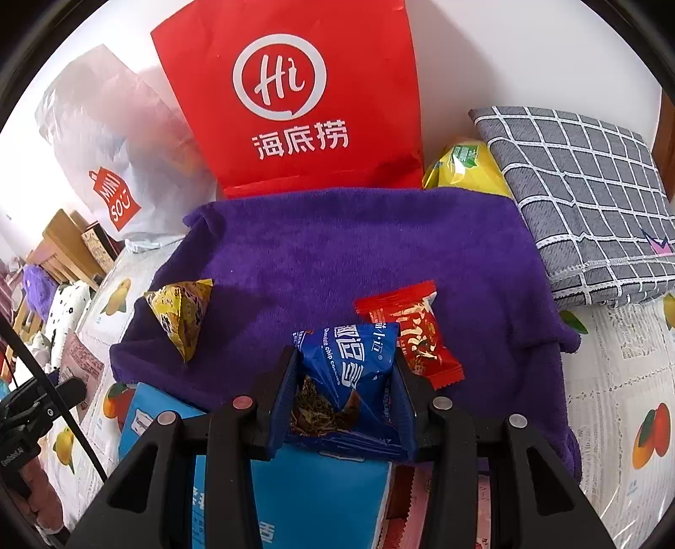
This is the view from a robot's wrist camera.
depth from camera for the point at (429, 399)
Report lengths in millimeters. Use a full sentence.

The camera sees the point at (429, 399) at a depth of 78 mm.

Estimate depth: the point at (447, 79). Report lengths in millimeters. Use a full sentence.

The distance between the lens and the point at (447, 79) is 209 mm.

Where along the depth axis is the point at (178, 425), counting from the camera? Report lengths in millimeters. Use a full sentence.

The depth of the point at (178, 425) is 61 mm.

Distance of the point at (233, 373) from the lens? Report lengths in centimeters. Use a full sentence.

Relative to the camera, the point at (233, 373) sits at a depth of 17.3 cm.

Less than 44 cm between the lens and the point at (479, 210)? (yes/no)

Yes.

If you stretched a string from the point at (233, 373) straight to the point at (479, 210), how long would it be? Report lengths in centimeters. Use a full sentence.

The distance of the point at (233, 373) from the point at (479, 210) is about 23.8 cm.

